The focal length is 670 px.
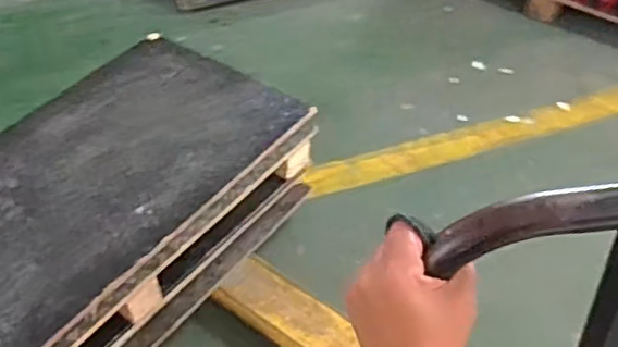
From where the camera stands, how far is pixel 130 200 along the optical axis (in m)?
1.487

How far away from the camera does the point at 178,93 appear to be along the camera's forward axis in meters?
1.703

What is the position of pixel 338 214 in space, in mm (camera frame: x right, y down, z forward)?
(88, 125, 1969)

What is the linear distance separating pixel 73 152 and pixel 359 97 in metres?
1.080

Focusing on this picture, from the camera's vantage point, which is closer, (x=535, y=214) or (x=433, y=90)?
(x=535, y=214)

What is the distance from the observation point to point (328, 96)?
7.696 ft

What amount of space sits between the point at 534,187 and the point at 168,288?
49.05 inches

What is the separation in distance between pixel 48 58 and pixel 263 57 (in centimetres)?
86.5

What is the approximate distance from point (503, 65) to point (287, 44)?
0.785 meters

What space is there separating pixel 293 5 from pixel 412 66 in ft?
1.667

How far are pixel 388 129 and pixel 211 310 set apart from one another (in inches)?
39.98

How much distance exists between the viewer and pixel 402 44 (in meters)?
2.393

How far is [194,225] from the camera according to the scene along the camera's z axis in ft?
4.802

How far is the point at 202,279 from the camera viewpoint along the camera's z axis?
159.4 centimetres

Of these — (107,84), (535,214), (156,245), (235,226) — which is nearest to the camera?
(535,214)

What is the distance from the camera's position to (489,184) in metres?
2.144

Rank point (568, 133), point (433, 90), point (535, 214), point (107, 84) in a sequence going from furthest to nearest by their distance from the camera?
point (433, 90), point (568, 133), point (107, 84), point (535, 214)

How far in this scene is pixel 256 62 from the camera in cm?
237.2

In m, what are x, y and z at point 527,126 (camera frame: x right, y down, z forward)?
(0.707, -0.147, 2.192)

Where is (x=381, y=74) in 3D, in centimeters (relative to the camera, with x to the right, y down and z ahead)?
(25.2, -33.9, 237.2)

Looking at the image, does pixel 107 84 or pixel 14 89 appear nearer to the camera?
pixel 107 84

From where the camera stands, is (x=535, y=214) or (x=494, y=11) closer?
(x=535, y=214)

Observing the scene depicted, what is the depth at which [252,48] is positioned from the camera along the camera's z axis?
2.389 meters
